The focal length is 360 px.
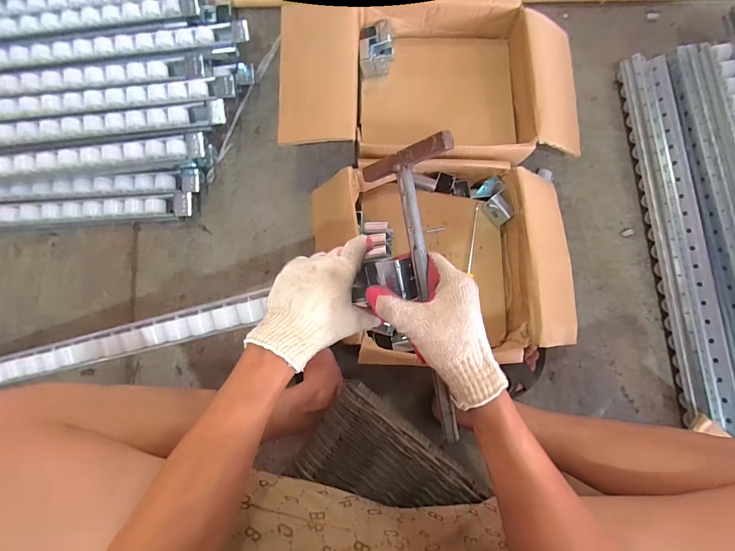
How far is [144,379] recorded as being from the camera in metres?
0.662

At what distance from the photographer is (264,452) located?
0.651 m

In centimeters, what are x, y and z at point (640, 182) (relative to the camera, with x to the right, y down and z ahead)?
(58.3, -19.9, 76.4)

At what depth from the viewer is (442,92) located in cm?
73.9

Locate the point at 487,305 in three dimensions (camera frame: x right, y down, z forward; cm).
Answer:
(21.7, 5.3, 64.9)

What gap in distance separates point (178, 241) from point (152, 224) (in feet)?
0.201

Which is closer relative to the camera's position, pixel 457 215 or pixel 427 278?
pixel 427 278

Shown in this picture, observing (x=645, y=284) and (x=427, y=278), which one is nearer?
(x=427, y=278)

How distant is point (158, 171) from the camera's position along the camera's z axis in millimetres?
684

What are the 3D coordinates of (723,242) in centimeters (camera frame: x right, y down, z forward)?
(69.3, -6.5, 69.5)

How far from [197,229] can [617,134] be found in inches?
36.27

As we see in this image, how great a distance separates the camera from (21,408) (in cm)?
30.3

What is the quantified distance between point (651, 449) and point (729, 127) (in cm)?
70.0

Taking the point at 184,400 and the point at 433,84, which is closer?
the point at 184,400

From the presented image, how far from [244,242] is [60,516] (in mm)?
490

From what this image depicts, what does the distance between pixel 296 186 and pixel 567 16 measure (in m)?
0.793

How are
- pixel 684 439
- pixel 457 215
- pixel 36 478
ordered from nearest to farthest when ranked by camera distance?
1. pixel 36 478
2. pixel 684 439
3. pixel 457 215

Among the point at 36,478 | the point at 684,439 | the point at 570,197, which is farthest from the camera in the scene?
the point at 570,197

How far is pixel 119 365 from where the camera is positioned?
2.153 feet

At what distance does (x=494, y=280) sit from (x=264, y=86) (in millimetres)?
622

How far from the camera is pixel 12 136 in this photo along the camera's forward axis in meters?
0.642

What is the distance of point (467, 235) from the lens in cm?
67.1

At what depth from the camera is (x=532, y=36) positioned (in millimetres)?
671
